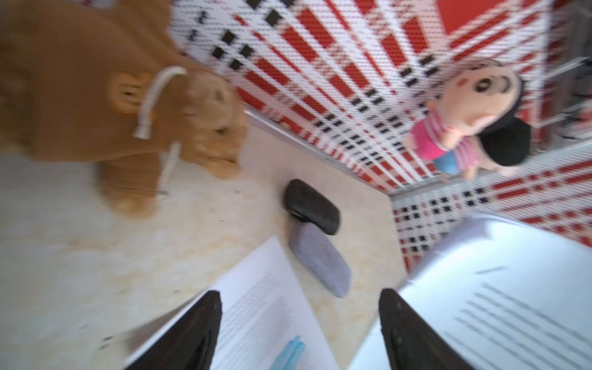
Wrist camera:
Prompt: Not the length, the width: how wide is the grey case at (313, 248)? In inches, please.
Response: 2.4 in

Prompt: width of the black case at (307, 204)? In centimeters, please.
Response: 6.5 cm

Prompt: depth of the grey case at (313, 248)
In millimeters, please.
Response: 358 mm

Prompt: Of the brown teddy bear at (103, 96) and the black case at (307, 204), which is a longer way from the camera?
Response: The black case

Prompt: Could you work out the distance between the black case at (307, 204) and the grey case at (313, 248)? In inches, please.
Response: 2.9 in

